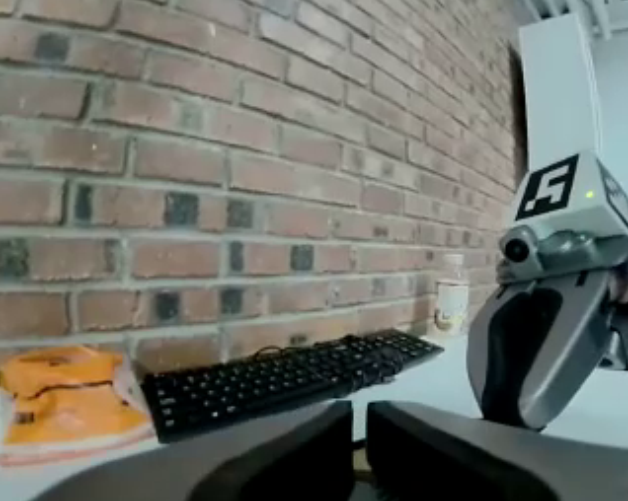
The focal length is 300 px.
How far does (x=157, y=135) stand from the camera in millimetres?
340

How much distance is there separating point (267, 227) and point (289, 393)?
227 millimetres

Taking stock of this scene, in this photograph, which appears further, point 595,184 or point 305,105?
point 305,105

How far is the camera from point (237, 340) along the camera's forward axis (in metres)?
0.410

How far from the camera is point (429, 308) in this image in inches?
26.83

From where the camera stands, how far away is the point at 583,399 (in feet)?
0.981

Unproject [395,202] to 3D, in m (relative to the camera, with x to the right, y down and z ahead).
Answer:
(0.167, -0.101, 0.591)

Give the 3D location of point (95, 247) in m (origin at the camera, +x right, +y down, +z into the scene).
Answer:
(-0.248, -0.004, 0.308)

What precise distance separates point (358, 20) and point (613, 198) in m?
0.580

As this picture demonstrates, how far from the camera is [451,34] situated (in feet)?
2.330

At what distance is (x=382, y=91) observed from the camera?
554 millimetres

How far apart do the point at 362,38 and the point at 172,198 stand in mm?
472

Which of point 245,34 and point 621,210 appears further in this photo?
point 245,34

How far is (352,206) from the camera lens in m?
0.525

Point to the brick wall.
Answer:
[85,54]

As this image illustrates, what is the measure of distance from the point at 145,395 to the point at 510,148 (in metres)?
1.301

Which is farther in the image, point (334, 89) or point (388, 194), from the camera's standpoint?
point (388, 194)

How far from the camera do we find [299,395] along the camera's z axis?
32.5cm
